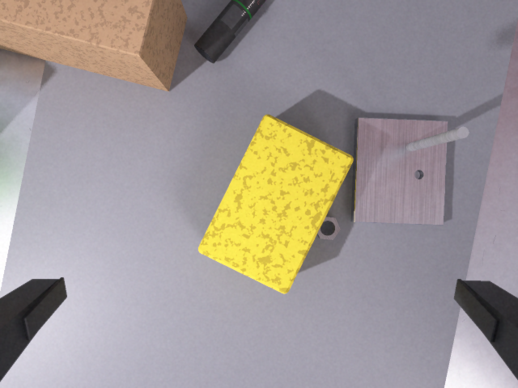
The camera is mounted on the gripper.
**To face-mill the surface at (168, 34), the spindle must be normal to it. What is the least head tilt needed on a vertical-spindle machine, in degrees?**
90°

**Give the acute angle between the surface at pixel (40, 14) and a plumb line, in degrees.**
90°

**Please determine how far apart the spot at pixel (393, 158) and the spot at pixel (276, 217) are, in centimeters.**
10.0 centimeters

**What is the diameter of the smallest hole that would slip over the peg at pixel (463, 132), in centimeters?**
0.6 centimeters

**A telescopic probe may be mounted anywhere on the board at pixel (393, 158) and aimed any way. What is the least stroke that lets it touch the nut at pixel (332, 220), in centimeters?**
1.1 centimeters

